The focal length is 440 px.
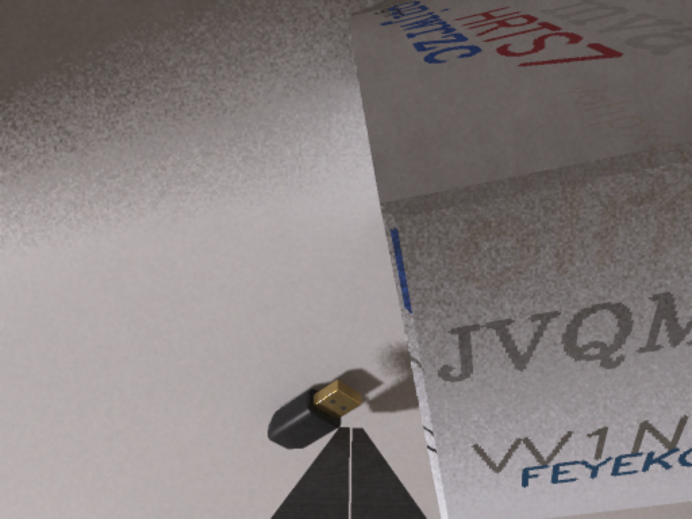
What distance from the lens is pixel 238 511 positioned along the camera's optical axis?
0.213 m

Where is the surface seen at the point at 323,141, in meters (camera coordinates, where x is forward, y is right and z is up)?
(0.105, -0.005, 0.028)

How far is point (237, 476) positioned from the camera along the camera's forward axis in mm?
194

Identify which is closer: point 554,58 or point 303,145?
point 554,58

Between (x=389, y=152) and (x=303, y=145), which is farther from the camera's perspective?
(x=303, y=145)

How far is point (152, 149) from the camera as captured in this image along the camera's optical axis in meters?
0.105

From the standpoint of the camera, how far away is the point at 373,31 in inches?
2.81

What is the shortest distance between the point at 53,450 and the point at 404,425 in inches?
5.58

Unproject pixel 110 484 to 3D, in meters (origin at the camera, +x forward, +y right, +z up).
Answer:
(0.195, -0.104, -0.099)

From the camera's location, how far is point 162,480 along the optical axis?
0.194 metres

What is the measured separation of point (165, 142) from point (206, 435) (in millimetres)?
121

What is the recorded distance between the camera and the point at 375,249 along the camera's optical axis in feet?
0.405

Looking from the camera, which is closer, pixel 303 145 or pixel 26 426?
pixel 303 145

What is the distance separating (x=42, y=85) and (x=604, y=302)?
0.113m

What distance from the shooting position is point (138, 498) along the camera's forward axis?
0.666ft

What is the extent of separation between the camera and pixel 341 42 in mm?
92

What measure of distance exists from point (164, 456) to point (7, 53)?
154mm

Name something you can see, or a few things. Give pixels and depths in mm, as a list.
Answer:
- box [539, 243]: 29 mm
- plug [312, 415]: 151 mm
